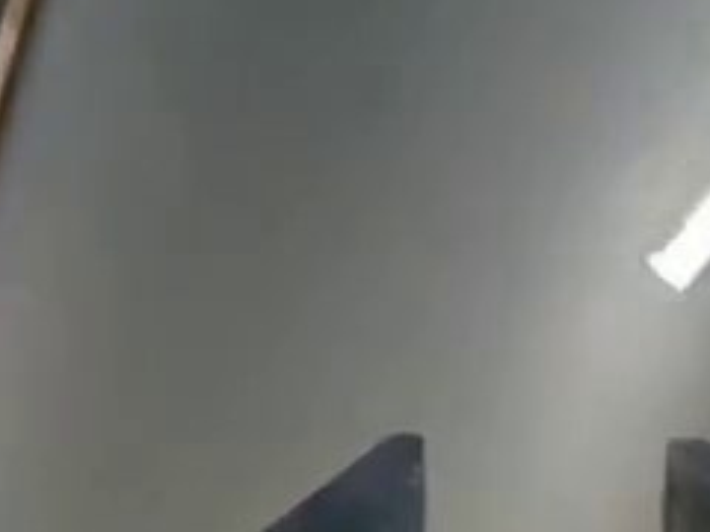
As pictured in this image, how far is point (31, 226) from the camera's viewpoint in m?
0.41

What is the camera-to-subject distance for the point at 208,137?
0.37 meters

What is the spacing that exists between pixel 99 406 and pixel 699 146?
0.25 metres

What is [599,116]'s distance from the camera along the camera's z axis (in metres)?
0.29

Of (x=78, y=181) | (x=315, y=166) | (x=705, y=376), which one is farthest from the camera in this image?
(x=78, y=181)

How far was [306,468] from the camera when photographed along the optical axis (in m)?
0.35

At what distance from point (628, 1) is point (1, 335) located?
290mm

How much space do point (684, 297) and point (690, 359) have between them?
19 mm

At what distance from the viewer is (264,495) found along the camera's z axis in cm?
35.7

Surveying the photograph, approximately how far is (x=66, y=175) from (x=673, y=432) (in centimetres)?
25.9

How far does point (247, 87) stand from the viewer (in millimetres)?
360

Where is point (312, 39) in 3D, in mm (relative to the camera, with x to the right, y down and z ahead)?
(-14, -79, 346)

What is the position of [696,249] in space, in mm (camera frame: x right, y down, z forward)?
(103, -5, 280)

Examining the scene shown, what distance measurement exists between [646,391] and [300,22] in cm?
17.7

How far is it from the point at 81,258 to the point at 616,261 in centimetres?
21.9

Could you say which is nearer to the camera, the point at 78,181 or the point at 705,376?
the point at 705,376

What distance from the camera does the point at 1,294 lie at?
0.42m

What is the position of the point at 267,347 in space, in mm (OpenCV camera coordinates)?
(-31, 30, 356)

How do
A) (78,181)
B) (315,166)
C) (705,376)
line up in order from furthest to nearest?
(78,181) → (315,166) → (705,376)

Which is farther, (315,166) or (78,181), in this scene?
(78,181)

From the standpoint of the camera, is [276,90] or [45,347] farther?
[45,347]

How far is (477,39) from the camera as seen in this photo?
1.035ft

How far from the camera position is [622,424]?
291 mm
